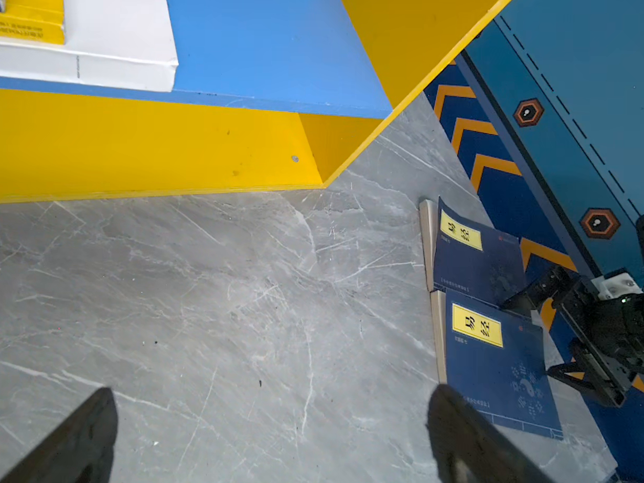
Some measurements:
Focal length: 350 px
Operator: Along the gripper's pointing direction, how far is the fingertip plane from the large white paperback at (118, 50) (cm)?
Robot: About 16.2 centimetres along the axis.
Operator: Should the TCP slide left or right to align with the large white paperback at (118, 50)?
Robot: I'm going with left.
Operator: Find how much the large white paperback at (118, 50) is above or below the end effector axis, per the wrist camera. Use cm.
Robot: 7.1 centimetres up relative to the gripper axis.
